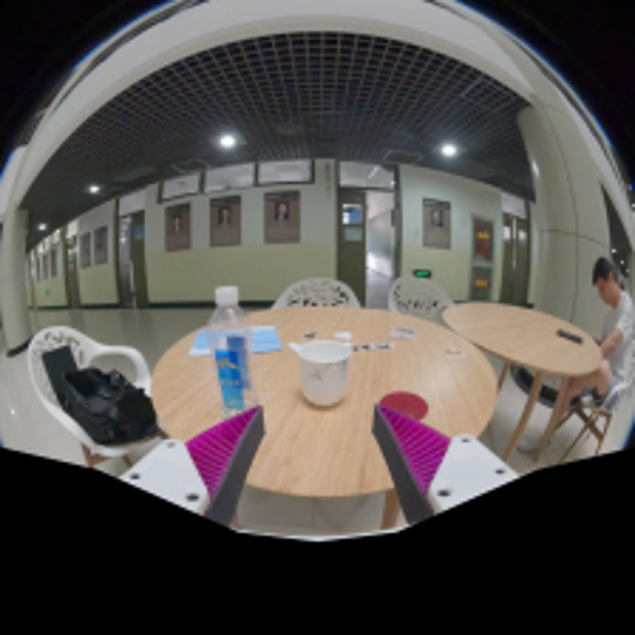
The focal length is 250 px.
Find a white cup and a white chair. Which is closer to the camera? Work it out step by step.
White cup: pixel (324, 369), depth ≈ 39.3 cm
White chair: pixel (126, 364), depth ≈ 202.5 cm
Comparison: 39.3 < 202.5
Closer: white cup
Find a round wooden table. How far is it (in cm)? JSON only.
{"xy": [299, 432], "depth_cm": 36.0}
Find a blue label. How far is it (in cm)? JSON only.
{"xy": [231, 344], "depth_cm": 32.0}
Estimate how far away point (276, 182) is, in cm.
385.4
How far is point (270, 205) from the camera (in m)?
3.965
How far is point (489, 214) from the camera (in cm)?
399.8
